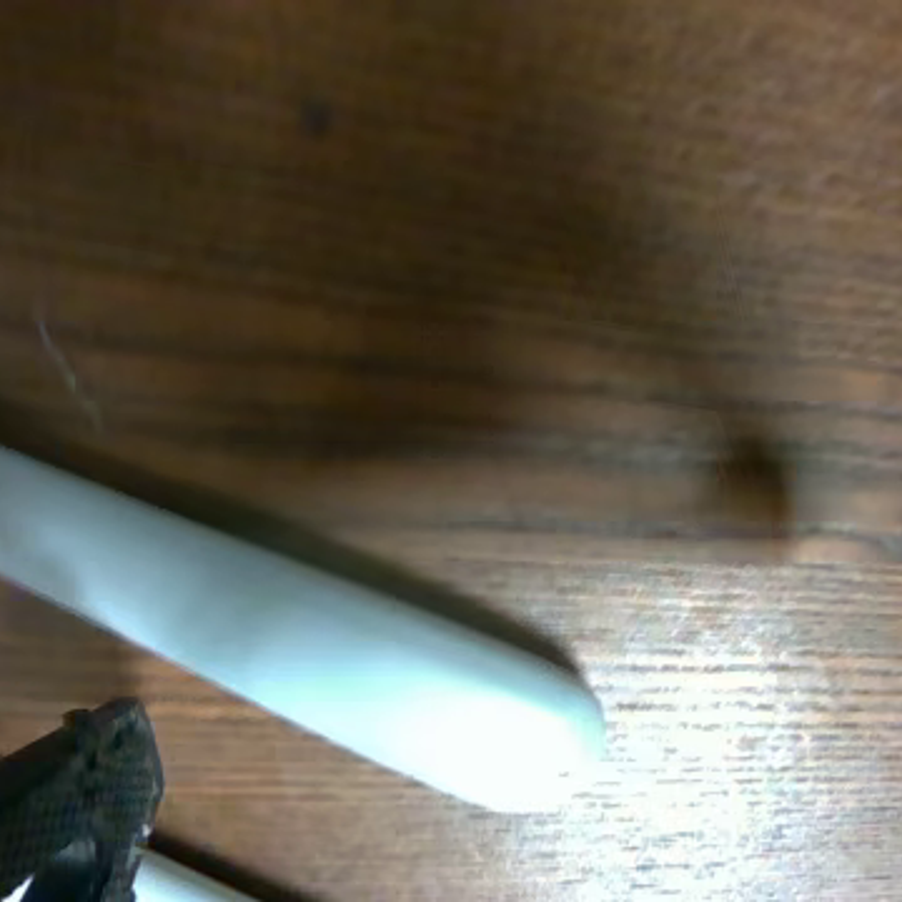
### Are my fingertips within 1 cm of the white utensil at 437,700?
No.

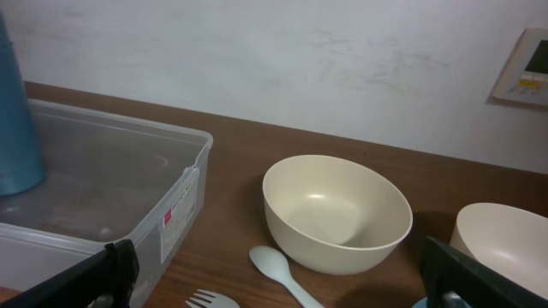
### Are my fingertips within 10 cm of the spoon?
No.

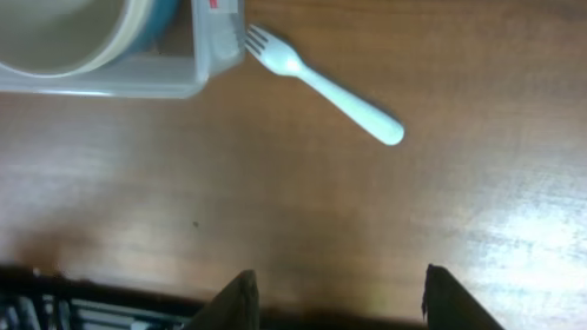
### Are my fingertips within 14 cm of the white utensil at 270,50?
No.

